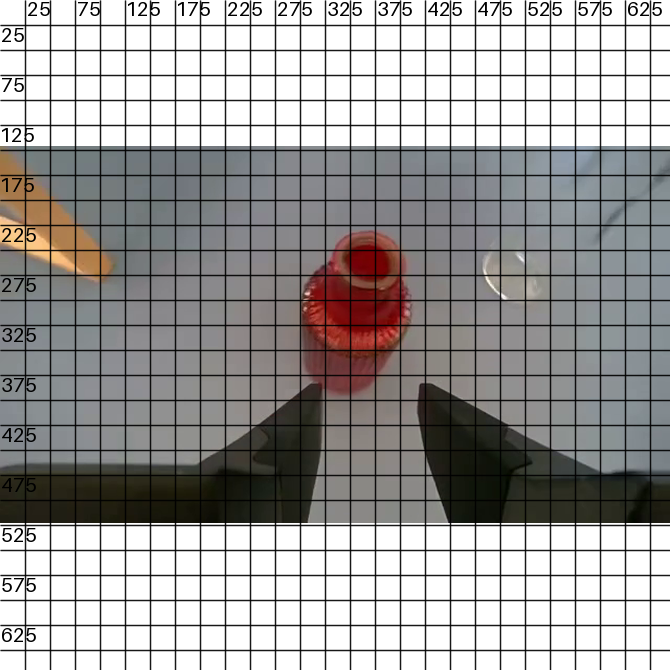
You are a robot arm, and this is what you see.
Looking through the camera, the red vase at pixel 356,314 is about 14.9 cm away.
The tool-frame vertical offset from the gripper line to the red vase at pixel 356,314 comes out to 1.4 cm up.
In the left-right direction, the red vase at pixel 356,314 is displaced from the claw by 0.2 cm left.
